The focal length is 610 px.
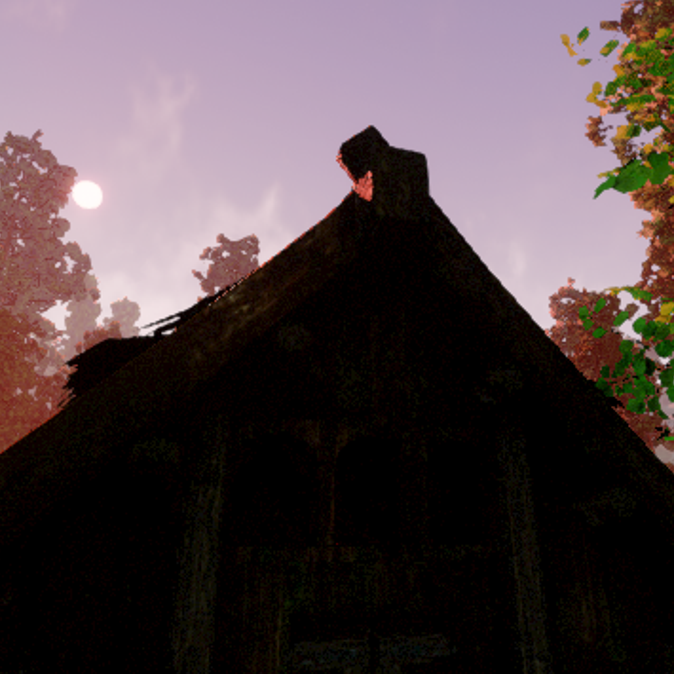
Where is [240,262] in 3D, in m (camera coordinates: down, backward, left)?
(-9.18, -78.31, 11.77)

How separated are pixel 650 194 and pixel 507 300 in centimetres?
4174

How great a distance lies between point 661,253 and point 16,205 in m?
74.7

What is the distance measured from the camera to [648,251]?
5043 centimetres

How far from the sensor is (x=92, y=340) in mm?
67294

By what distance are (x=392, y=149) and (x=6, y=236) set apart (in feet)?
305

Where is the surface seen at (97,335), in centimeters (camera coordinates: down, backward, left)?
(-8, -6739, 2497)

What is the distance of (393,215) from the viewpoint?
3.74m

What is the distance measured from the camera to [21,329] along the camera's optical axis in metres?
62.8

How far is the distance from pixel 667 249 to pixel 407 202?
52926mm

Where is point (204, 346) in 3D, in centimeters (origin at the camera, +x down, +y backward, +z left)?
(6, -348, 72)

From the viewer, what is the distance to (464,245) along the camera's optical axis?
4.12 metres

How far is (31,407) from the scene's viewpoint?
62.1 m

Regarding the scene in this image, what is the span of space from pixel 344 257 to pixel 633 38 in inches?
1918

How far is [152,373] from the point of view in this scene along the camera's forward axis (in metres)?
3.36

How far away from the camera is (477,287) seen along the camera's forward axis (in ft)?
13.2

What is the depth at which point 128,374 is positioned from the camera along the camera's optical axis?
3.32 meters
